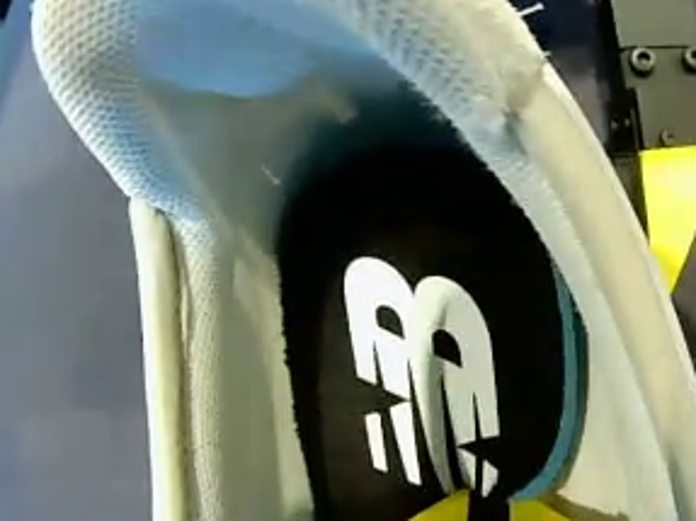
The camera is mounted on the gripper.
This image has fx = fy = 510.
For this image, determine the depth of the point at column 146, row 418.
0.185 m

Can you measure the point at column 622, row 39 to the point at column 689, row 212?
0.038 m

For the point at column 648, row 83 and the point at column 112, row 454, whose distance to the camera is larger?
the point at column 112, row 454

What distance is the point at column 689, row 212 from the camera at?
0.085 m

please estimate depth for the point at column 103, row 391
0.200 m

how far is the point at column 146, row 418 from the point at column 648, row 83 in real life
0.197 m

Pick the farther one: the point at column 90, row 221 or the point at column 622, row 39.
the point at column 90, row 221

